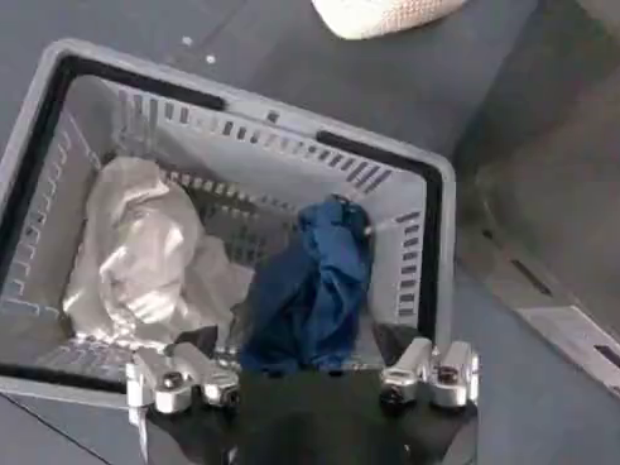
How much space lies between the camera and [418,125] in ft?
2.619

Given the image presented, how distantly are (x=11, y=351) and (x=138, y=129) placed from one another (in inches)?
10.47

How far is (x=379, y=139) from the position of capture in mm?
459

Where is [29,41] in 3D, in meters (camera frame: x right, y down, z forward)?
(-0.413, -0.282, 0.585)

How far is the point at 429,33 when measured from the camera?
0.870 metres

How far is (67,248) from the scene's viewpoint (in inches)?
17.80

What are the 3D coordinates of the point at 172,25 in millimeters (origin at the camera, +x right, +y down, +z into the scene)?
(-226, -339, 671)

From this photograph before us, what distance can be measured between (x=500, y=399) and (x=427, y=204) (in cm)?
43.2

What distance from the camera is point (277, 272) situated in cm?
56.2

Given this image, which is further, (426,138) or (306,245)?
(426,138)

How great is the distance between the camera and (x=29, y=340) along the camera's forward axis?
37.2 cm

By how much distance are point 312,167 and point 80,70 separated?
0.264 m

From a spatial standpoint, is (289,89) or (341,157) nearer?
(341,157)

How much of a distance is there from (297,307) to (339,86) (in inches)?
16.85

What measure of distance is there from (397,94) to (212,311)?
0.536 m

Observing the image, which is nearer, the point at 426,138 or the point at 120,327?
the point at 120,327

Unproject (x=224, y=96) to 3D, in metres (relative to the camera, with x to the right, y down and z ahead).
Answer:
(-0.087, -0.137, 0.416)

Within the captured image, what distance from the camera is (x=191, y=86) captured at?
0.408 metres

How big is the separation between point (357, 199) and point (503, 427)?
0.468 m

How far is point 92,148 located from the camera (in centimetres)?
46.6

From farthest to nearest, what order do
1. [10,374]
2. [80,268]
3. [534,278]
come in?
1. [534,278]
2. [80,268]
3. [10,374]

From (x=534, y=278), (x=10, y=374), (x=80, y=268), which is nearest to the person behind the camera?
(x=10, y=374)

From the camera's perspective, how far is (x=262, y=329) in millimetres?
530
